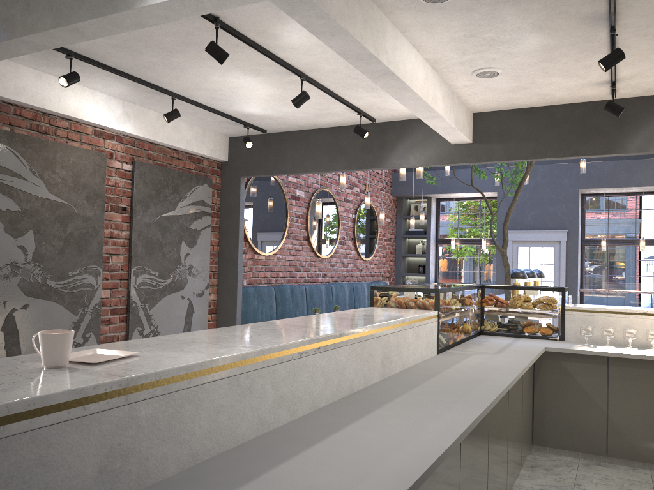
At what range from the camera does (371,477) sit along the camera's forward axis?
62.7 inches

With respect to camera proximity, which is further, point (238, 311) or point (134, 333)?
point (238, 311)

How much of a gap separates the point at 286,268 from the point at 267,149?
2.26 m

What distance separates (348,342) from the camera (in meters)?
2.60

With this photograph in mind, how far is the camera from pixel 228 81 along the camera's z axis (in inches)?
191

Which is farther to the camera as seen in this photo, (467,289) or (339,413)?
(467,289)

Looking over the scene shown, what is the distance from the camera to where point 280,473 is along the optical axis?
1.60m

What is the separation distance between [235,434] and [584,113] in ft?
15.3

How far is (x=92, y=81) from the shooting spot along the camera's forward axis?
195 inches

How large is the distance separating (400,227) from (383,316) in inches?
368

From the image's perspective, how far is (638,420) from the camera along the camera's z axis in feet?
13.7

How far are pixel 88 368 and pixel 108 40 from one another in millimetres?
3211

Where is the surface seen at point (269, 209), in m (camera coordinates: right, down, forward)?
(-0.81, -0.58, 8.00)

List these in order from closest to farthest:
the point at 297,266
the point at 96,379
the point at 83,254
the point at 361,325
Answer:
1. the point at 96,379
2. the point at 361,325
3. the point at 83,254
4. the point at 297,266

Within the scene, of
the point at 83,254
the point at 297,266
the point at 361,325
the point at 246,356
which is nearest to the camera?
the point at 246,356

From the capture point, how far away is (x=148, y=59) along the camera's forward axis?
4380 millimetres

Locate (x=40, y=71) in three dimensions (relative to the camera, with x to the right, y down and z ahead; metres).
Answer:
(-2.38, -1.49, 4.71)

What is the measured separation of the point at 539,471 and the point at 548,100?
10.5ft

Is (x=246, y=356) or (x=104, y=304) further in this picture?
(x=104, y=304)

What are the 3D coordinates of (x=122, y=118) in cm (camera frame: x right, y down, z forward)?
(-199, -129, 551)

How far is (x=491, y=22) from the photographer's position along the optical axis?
356 centimetres

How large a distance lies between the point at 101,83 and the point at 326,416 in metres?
4.02

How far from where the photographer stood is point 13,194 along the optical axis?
458 centimetres
